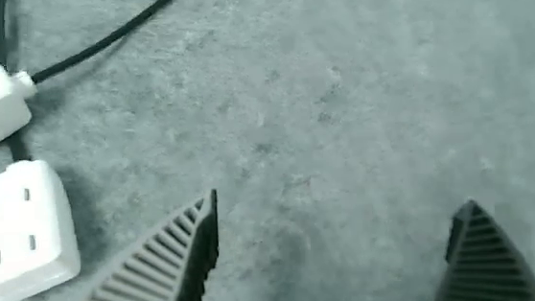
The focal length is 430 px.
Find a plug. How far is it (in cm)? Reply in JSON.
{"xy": [25, 242], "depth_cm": 14.2}
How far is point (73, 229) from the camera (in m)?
0.154
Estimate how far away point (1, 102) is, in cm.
16.8
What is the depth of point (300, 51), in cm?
18.8
